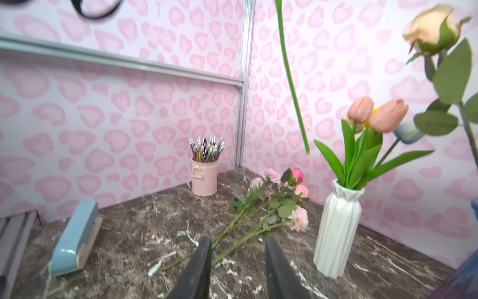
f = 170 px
Prompt: If the gripper slid straight sideways into the white ribbed vase at pixel (x=342, y=209), which side of the white ribbed vase at pixel (x=342, y=209), as the camera sees it, would take the hit, left or right?
Response: left

Prompt: For the blue stapler at pixel (x=72, y=250) to come late in a sideways sweep across the picture, which side should the sweep start on, right or left?
Response: right

Prompt: Setting something down next to the blue stapler at pixel (x=72, y=250) but not between the white ribbed vase at pixel (x=342, y=209) and the blue stapler at pixel (x=72, y=250), which side of the blue stapler at pixel (x=72, y=250) should it go, right or left?
Response: left

